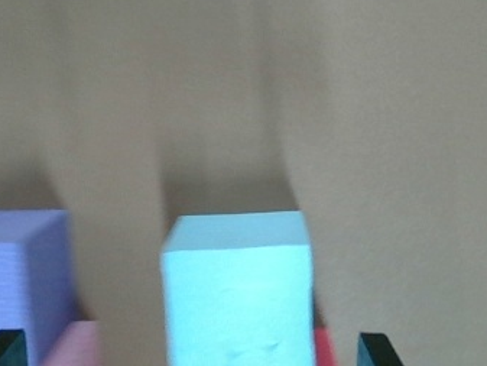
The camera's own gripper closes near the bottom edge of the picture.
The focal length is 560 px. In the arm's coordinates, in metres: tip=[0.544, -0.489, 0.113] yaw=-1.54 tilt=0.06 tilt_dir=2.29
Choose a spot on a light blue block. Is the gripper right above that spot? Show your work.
Light blue block: pixel (237, 269)
Going straight down, the gripper lands at: (209, 285)
Offset right in the image: about 0.012 m
Offset up in the image: about 0.006 m
Image right, in the arm's axes = (cos(yaw), sin(yaw)) = (cos(-1.54), sin(-1.54)) = (0.031, -1.000)
Image up, in the arm's axes = (-sin(yaw), cos(yaw)) = (1.000, 0.031)
Move = offset right * image right + offset up * image up = 0.012 * (0.031, -1.000) + 0.006 * (1.000, 0.031) = (0.006, -0.012) m
New position = tip + move = (0.544, -0.489) + (0.006, -0.012) = (0.550, -0.501) m
Length of the move = sqrt(0.006^2 + (-0.012)^2) = 0.013 m
Lined up (within 0.02 m)? 0.013 < 0.02, so yes
